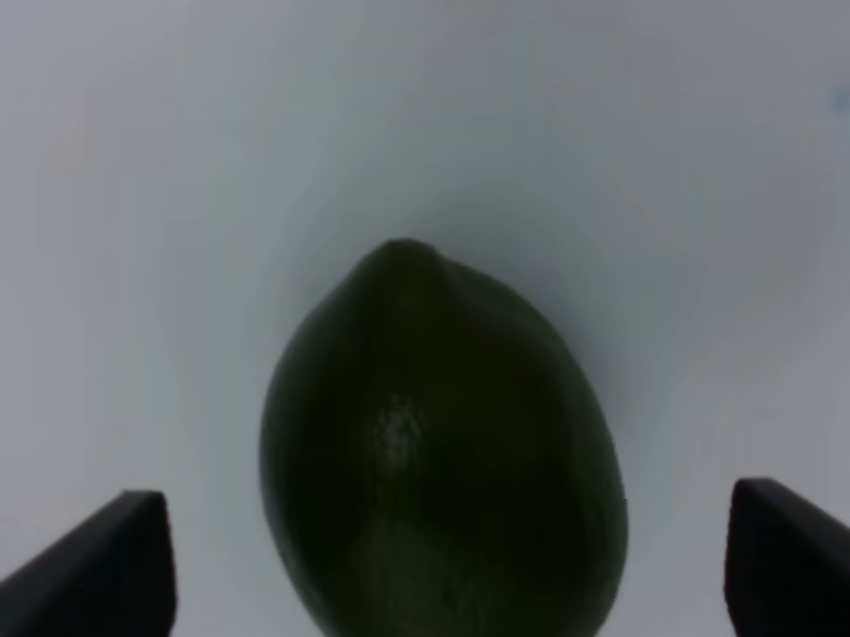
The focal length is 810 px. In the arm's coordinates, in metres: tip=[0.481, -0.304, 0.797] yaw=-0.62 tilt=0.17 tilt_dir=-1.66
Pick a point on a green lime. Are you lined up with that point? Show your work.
Green lime: pixel (438, 451)
Where the gripper would land: (445, 522)
Offset right in the image ≈ 0.000 m
Offset up in the image ≈ 0.011 m
Image right, in the arm's axes = (cos(yaw), sin(yaw)) = (cos(-0.62), sin(-0.62)) = (0.814, -0.581)
Image up, in the arm's axes = (-sin(yaw), cos(yaw)) = (0.581, 0.814)
Move = offset right × image right + offset up × image up = 0.000 × (0.814, -0.581) + 0.011 × (0.581, 0.814) = (0.006, 0.009) m
New position = tip + move = (0.481, -0.304) + (0.006, 0.009) = (0.487, -0.295) m
Length of the move = √(0.006² + 0.009²) = 0.011 m
Lined up (within 0.02 m)? 0.011 < 0.02, so yes
